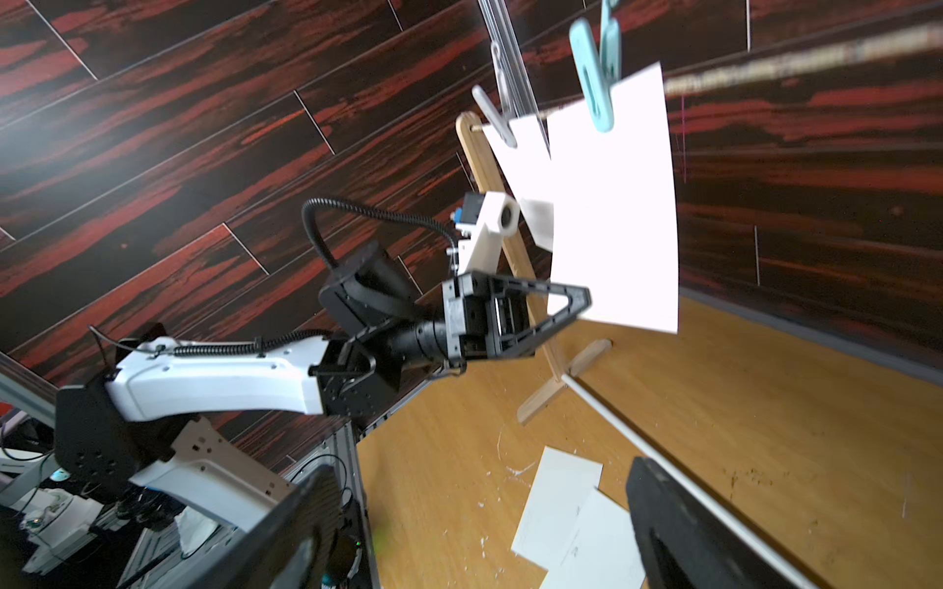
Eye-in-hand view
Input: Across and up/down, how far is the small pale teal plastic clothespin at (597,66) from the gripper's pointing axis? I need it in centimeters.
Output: It's 6 cm to the right and 11 cm up in the gripper's frame.
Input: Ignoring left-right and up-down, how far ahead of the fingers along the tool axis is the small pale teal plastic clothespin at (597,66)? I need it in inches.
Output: Roughly 6 in.
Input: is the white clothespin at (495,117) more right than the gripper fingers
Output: yes
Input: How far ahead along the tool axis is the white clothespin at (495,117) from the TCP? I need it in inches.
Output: That'd be 11 in.
